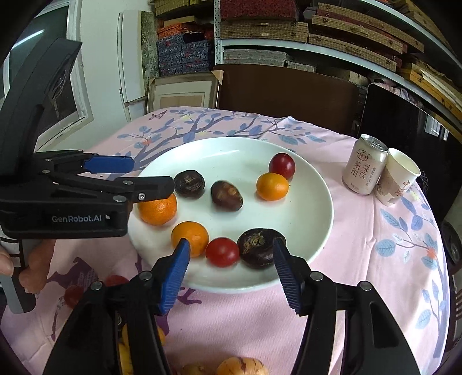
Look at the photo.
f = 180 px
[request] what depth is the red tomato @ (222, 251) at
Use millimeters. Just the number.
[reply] 150
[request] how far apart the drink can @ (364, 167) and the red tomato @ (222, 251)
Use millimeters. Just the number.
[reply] 240
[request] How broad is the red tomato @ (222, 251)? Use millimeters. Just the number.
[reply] 29
